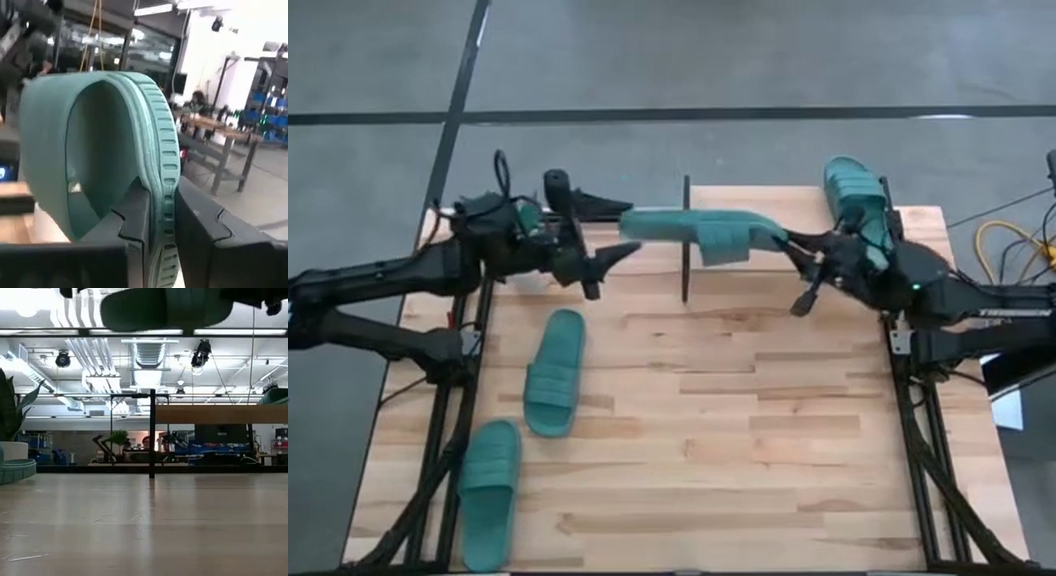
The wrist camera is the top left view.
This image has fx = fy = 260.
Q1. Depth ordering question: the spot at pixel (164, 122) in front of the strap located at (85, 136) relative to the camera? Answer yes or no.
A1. Yes.

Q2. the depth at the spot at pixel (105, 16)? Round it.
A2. Looks like 486 cm.

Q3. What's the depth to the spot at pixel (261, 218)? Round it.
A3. It's roughly 296 cm from the lens.

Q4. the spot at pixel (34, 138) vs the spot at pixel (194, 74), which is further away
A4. It's the spot at pixel (194, 74).

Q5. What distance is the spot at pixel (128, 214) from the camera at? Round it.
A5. 7 cm, roughly.

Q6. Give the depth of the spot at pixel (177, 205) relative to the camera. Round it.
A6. Looks like 9 cm.

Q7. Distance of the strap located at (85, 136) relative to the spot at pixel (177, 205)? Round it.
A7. I'd say 8 cm.

